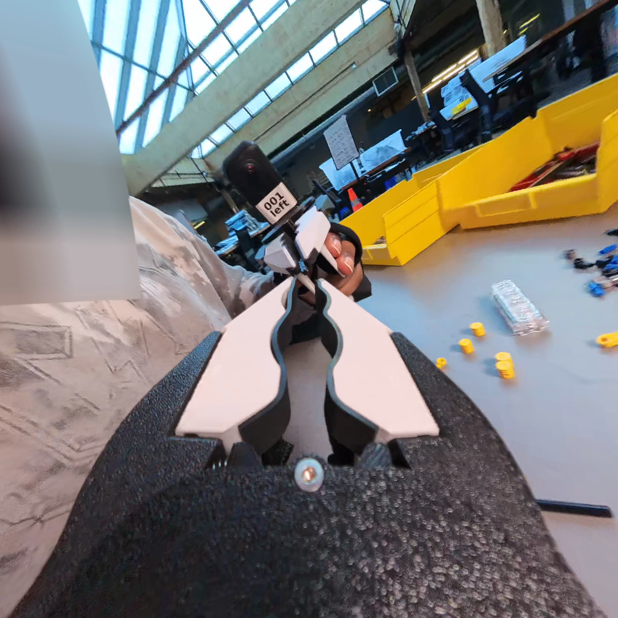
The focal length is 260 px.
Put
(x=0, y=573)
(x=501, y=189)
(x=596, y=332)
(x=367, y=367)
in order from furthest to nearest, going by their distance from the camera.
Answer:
(x=501, y=189) → (x=596, y=332) → (x=0, y=573) → (x=367, y=367)

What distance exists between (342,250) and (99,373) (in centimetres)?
22.2

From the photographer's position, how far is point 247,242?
12.411ft

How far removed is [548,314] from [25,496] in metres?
0.403

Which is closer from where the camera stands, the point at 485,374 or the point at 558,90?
the point at 485,374

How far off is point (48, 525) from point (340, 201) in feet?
11.983

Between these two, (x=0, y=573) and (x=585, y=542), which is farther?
(x=0, y=573)

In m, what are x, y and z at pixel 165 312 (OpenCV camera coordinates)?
(-0.150, 0.004, 0.271)

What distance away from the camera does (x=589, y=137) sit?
1.513 ft

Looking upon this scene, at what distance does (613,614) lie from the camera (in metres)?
0.100

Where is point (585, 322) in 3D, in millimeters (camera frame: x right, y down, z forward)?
(218, 10, 205)

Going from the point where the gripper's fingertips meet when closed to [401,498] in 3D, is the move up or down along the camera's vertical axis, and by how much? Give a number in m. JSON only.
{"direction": "down", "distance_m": 0.050}

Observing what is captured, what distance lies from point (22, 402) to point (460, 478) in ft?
0.807

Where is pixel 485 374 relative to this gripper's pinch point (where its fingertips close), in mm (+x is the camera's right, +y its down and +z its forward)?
(144, 68, 58)

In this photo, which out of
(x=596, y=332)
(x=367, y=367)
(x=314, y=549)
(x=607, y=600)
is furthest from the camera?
(x=596, y=332)

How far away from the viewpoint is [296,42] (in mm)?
4083

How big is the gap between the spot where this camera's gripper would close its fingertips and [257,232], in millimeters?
4390

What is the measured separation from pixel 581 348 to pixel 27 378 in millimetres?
388

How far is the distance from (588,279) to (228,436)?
33.0 cm

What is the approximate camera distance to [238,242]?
3.769 m

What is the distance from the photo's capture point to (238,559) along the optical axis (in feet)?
0.136

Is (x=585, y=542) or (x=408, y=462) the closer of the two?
(x=408, y=462)

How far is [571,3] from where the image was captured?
13.345ft

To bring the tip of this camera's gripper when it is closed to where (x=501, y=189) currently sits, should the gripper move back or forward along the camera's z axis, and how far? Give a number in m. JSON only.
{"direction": "forward", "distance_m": 0.340}

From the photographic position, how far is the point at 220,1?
443.7 cm

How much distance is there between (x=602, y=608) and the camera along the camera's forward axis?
10.1 cm

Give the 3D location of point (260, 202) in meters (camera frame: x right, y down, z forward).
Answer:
(-0.054, -0.117, 0.285)
